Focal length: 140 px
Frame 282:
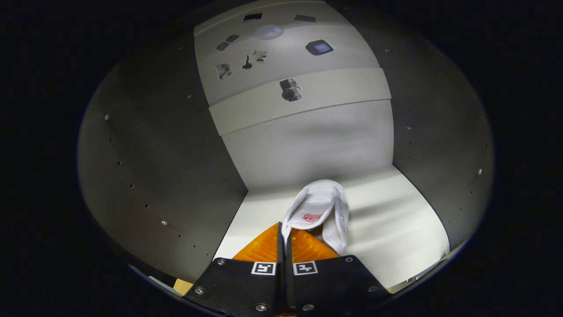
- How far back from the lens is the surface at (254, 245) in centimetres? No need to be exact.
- About 9 centimetres.
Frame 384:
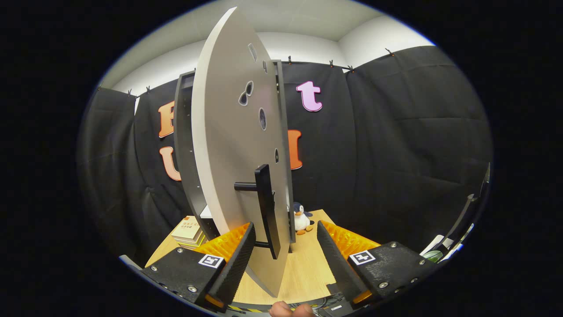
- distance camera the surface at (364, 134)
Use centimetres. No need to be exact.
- The camera is 91 centimetres from the surface at (364, 134).
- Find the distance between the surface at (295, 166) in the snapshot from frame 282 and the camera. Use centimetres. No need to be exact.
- The camera is 28 centimetres from the surface at (295, 166) in the snapshot from frame 282.
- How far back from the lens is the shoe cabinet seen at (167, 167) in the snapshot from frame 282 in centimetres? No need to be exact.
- Maybe 14 centimetres.
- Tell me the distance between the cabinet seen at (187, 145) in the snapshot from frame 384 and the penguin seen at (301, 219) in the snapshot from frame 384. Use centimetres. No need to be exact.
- Around 67 centimetres.
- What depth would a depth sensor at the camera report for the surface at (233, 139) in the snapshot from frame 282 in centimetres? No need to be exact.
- Depth: 26 centimetres.
